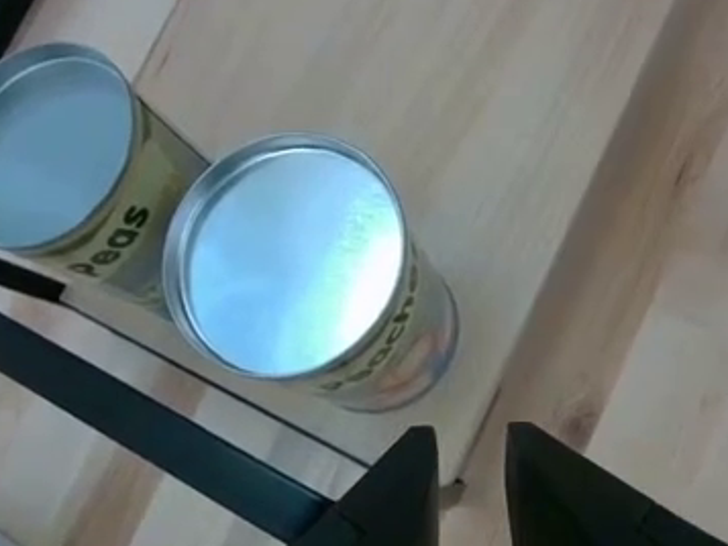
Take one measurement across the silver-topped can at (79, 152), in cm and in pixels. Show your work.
True size ≈ 6.3 cm
Endpoints: (40, 260), (113, 63)
Size in pixels = √((113 − 40)² + (260 − 63)²) = 210 px
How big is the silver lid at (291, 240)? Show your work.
True size ≈ 6.6 cm
Endpoints: (230, 365), (341, 142)
Size in pixels = √((341 − 230)² + (365 − 142)²) = 249 px
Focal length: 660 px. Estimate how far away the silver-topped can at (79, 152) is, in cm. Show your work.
Depth = focal length × true size ÷ size in pixels = 660 × 6.3 ÷ 210 = 19.8 cm
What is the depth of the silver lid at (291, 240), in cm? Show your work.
Depth = focal length × true size ÷ size in pixels = 660 × 6.6 ÷ 249 = 17.5 cm
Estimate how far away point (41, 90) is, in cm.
20.7
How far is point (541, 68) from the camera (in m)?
0.275
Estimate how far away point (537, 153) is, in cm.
26.8
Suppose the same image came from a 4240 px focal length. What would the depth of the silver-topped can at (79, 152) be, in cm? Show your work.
Depth = focal length × true size ÷ size in pixels = 4240 × 6.3 ÷ 210 = 127.2 cm
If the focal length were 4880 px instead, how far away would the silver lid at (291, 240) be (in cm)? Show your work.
Depth = focal length × true size ÷ size in pixels = 4880 × 6.6 ÷ 249 = 129.3 cm
